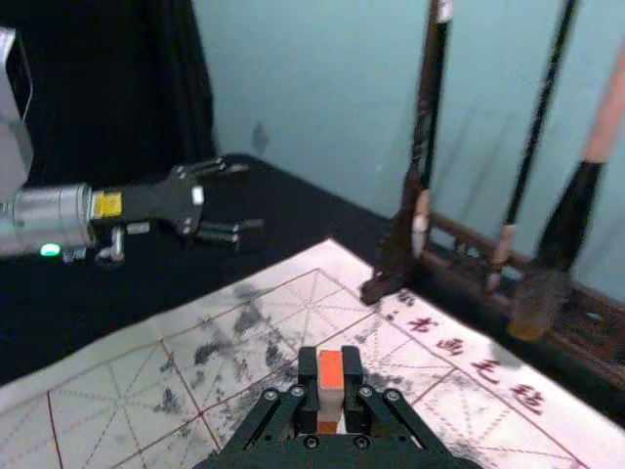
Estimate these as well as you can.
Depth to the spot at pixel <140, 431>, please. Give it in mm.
298
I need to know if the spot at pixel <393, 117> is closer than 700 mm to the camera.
yes
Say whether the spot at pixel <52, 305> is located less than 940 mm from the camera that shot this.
yes
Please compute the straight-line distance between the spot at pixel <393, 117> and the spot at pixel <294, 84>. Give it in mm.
218
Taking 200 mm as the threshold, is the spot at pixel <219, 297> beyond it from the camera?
yes
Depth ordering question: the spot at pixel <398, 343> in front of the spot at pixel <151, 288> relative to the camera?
yes
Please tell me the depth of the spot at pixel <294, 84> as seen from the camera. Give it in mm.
646
